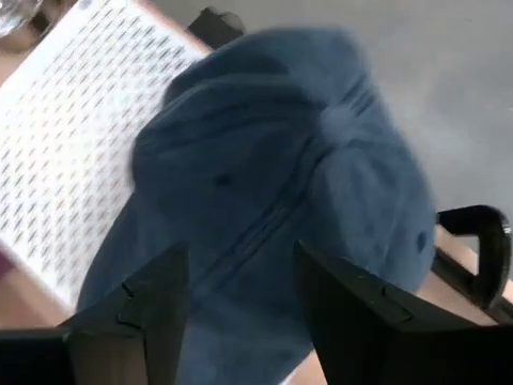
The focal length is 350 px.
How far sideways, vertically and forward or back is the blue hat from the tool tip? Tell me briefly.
You'd move 0.7 inches to the right, 0.4 inches up and 2.6 inches forward.
